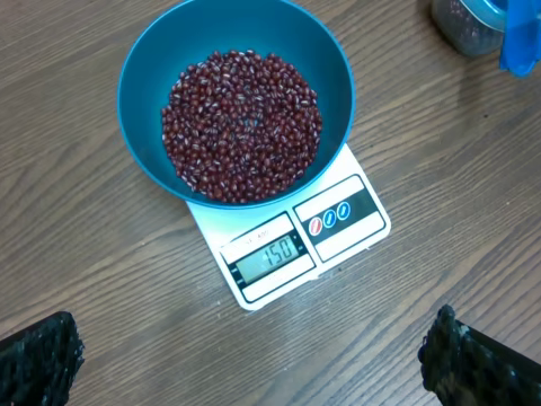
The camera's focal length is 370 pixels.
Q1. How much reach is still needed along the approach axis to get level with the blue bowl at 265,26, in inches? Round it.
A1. Approximately 10 inches

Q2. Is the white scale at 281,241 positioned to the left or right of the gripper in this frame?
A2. Right

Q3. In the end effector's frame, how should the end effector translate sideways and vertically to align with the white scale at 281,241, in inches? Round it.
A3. Right: 1 inch, down: 4 inches

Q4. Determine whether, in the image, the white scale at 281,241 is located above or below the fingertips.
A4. Above

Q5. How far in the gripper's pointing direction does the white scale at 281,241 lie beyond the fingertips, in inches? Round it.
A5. Approximately 8 inches

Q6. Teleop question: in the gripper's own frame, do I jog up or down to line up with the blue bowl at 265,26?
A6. Up

